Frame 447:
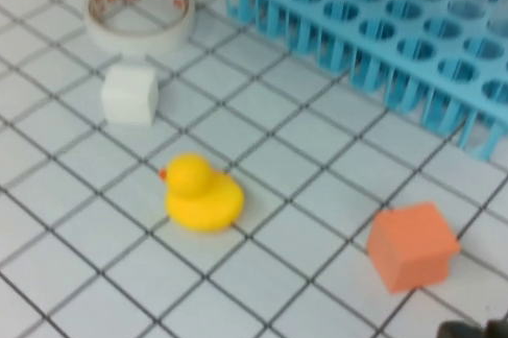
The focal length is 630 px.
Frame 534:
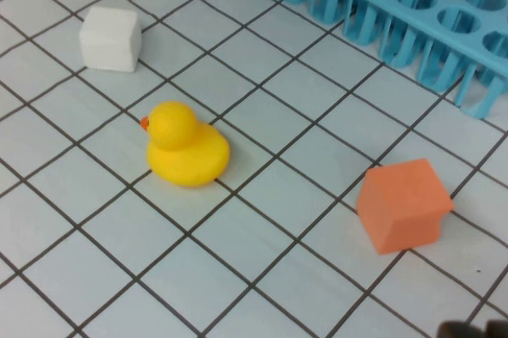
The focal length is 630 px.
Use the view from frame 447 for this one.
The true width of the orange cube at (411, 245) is 5.1 centimeters.
